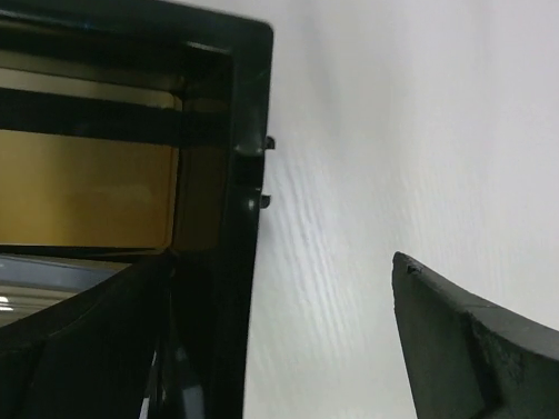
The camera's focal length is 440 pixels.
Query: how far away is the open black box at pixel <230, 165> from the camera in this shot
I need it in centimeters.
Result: 10.7
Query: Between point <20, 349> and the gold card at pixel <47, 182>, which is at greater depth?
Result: gold card at pixel <47, 182>
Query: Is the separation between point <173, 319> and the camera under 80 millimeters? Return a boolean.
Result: False
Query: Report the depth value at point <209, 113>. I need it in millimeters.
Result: 120
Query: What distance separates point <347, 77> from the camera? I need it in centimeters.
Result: 19.3
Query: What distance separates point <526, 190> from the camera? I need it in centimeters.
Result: 24.4
